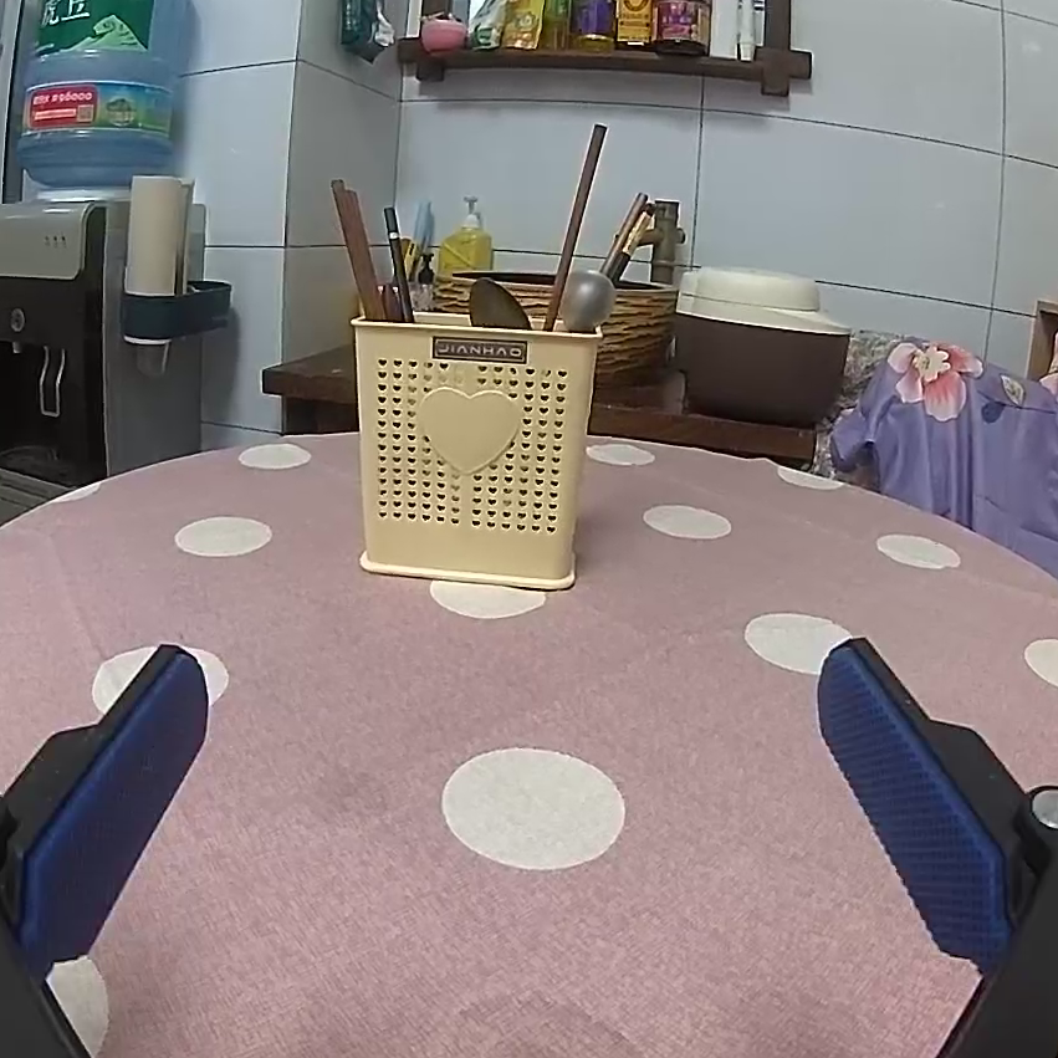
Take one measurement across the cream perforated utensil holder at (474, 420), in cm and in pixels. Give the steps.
True span ≈ 12.9 cm
Edges: (361, 438), (584, 460)
Span in the image = √((584 - 361)² + (460 - 438)²) = 224 px
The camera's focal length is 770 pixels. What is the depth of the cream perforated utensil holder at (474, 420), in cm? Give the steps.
Distance = focal length · true span / span in the image = 770 · 12.9 / 224 = 44.3 cm
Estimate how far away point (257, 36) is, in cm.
104.8
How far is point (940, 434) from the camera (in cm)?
82.8
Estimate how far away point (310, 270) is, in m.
1.20
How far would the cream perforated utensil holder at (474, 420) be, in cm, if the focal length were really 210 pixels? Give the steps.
Distance = focal length · true span / span in the image = 210 · 12.9 / 224 = 12.1 cm
